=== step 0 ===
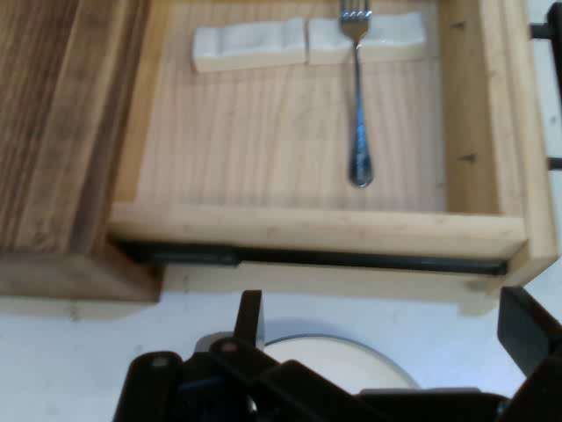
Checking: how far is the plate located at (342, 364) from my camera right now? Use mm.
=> ~393 mm
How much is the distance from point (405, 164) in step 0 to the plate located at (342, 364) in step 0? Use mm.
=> ~175 mm
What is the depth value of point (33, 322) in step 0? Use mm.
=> ~444 mm
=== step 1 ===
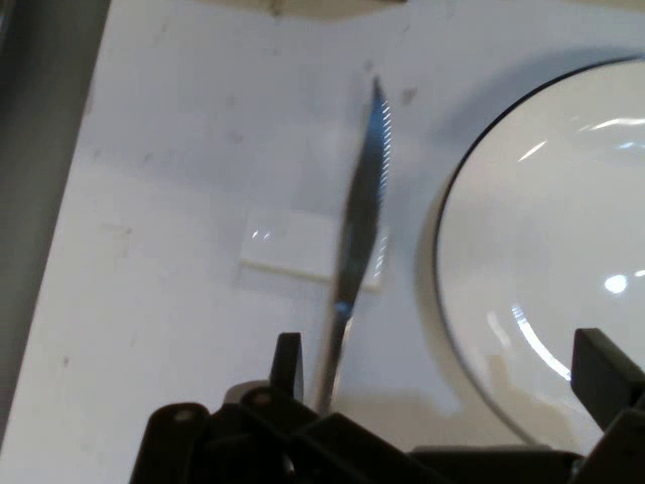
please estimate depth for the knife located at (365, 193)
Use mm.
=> ~303 mm
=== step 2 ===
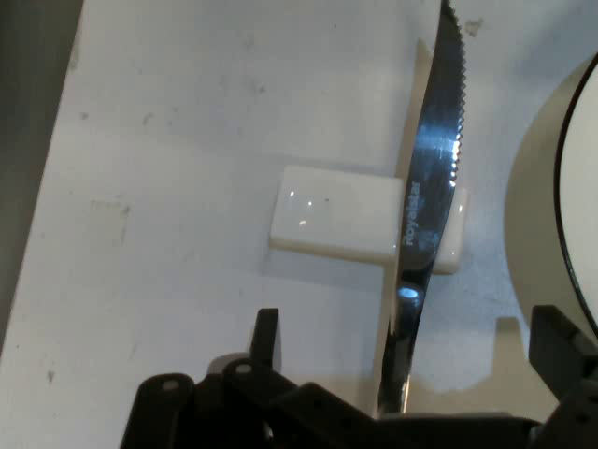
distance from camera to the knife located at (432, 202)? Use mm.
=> ~214 mm
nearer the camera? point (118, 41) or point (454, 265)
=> point (454, 265)
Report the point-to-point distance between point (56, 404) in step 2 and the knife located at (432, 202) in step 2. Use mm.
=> ~175 mm
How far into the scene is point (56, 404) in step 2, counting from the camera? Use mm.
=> ~239 mm
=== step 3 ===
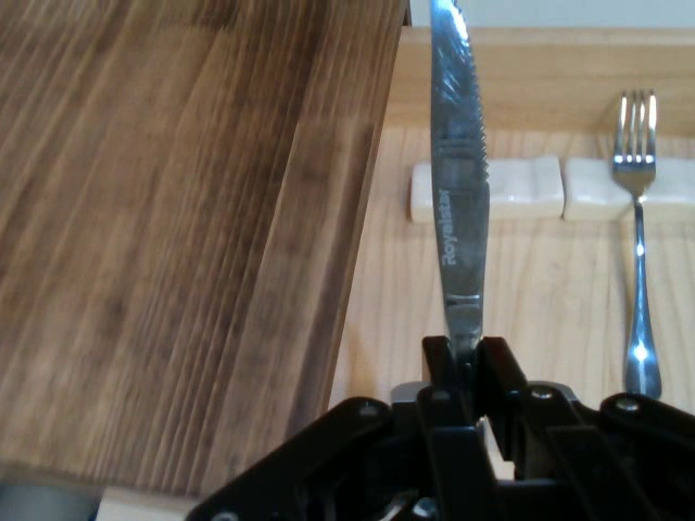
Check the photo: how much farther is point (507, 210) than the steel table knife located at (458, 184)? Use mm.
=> ~300 mm
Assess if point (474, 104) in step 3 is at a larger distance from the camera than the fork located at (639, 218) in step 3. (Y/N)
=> N
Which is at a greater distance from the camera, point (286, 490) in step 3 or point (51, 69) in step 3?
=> point (51, 69) in step 3
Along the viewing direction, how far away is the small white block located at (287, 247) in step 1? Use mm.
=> ~301 mm
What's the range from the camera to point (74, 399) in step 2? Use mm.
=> ~238 mm
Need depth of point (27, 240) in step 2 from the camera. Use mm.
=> ~256 mm
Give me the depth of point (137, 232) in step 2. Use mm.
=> ~247 mm
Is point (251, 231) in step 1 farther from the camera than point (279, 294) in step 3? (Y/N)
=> N
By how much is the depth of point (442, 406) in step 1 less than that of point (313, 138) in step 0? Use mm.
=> 184 mm
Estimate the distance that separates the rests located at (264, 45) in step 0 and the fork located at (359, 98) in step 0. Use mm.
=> ~100 mm
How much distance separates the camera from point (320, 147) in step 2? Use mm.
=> ~240 mm
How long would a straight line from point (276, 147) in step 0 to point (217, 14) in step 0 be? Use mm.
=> ~164 mm
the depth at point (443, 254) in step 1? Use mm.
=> ~271 mm
